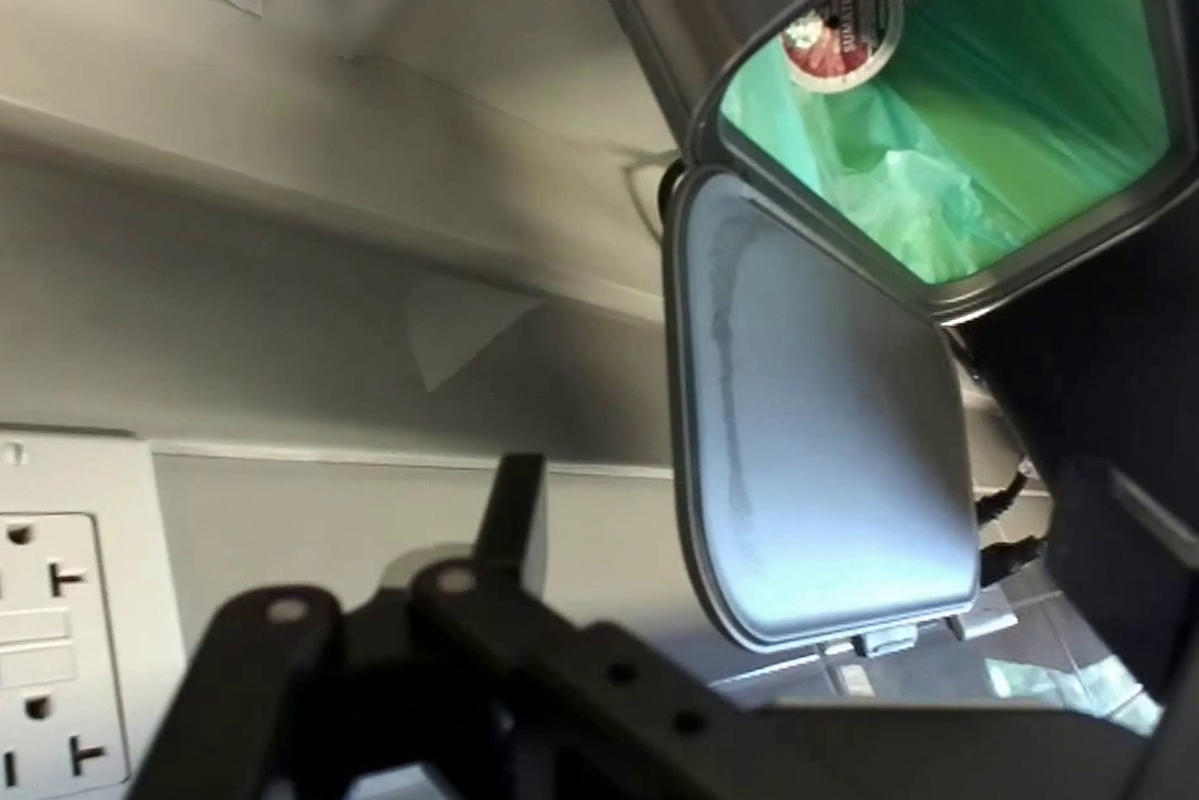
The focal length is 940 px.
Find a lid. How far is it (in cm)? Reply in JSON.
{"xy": [819, 412], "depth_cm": 25.2}
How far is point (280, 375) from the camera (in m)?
0.311
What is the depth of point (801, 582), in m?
0.225
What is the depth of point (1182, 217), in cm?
44.2
